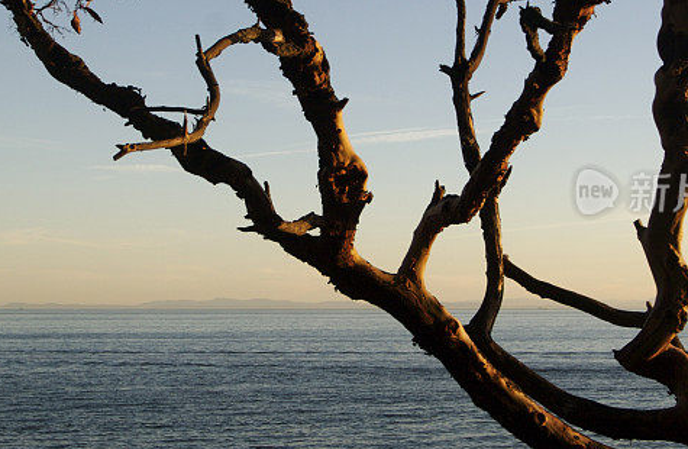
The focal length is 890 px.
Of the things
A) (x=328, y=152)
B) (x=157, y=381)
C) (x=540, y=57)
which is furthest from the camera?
(x=157, y=381)

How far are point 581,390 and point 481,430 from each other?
2213 centimetres

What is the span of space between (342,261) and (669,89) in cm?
229

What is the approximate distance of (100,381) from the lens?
6434 cm

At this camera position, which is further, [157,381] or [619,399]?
[157,381]

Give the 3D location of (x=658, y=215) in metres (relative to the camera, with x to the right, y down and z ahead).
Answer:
(1.83, -0.06, 5.24)

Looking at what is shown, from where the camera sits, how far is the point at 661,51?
537 cm

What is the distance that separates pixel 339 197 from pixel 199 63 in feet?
3.84

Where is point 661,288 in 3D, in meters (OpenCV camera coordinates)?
(1.88, 0.38, 5.33)

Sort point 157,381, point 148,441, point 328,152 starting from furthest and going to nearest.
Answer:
point 157,381, point 148,441, point 328,152

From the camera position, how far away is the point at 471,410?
156ft

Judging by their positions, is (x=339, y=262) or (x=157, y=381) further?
(x=157, y=381)

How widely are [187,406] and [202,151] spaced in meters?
46.4

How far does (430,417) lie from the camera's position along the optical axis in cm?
4388

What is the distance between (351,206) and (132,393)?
179ft

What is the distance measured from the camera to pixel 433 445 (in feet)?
117

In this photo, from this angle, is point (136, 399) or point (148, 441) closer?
point (148, 441)

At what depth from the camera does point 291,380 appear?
65.2 metres

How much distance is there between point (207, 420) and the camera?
1695 inches

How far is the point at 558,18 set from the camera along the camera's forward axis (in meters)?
5.19

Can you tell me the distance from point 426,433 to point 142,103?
35875 mm

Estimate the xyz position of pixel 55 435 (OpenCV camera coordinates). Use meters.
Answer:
(-12.49, 9.12, 38.42)

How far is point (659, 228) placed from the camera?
5239 millimetres
